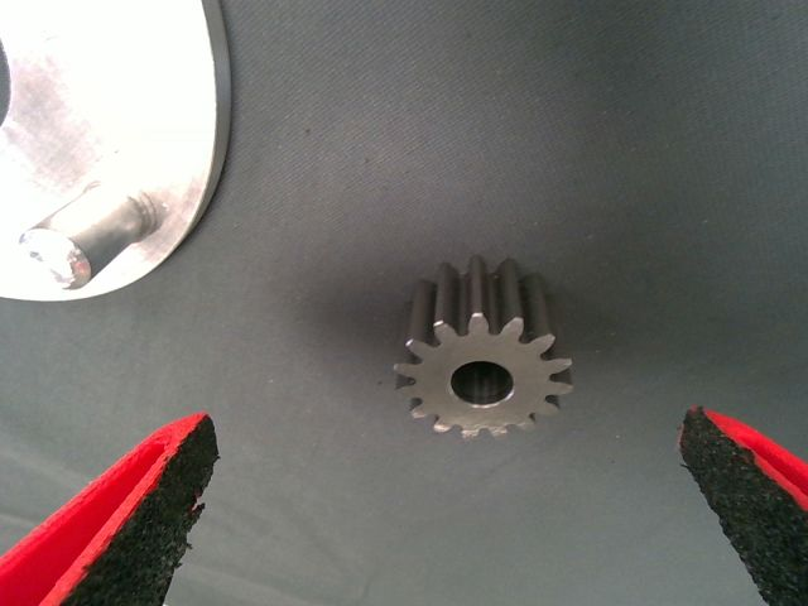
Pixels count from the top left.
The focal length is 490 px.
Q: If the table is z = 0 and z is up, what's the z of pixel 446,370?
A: approx. 23 mm
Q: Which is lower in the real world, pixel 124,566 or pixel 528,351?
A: pixel 528,351
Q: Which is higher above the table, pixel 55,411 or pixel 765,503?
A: pixel 765,503
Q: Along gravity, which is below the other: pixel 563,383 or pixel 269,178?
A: pixel 269,178
